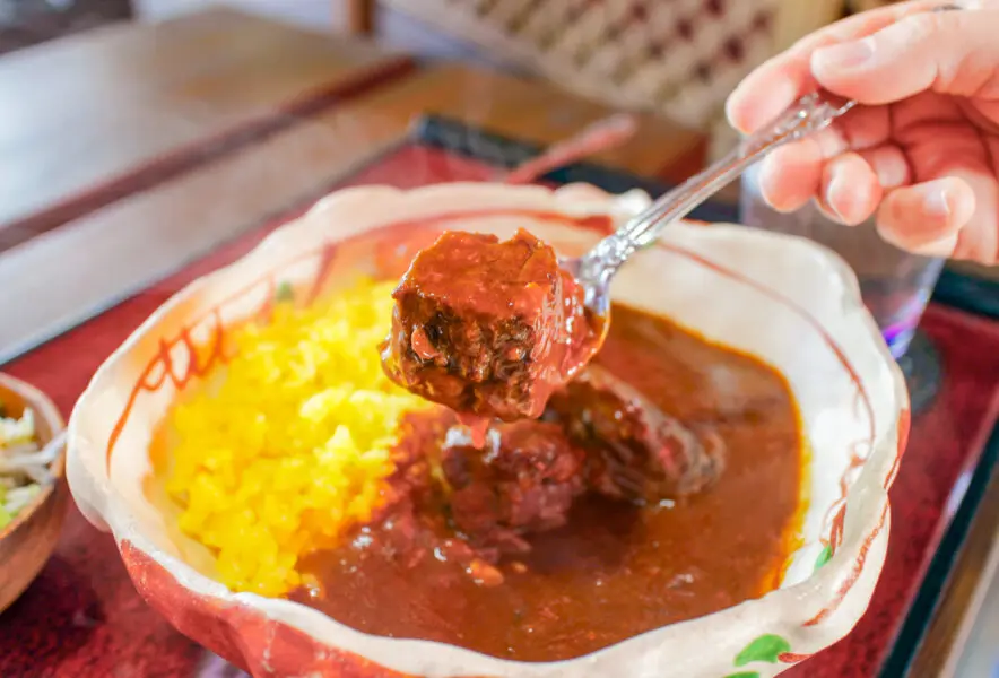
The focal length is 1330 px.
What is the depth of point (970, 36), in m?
0.40
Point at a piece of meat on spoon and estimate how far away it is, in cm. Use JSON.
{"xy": [487, 327], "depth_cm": 34.2}
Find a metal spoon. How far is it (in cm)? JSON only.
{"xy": [697, 193], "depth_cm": 40.4}
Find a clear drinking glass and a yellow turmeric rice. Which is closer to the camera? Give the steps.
Clear drinking glass: at (866, 255), depth ≈ 48.4 cm
Yellow turmeric rice: at (290, 439), depth ≈ 40.4 cm
Depths: 40.4 < 48.4
Closer to the camera: yellow turmeric rice
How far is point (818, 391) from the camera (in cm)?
42.3
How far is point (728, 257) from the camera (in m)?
0.46
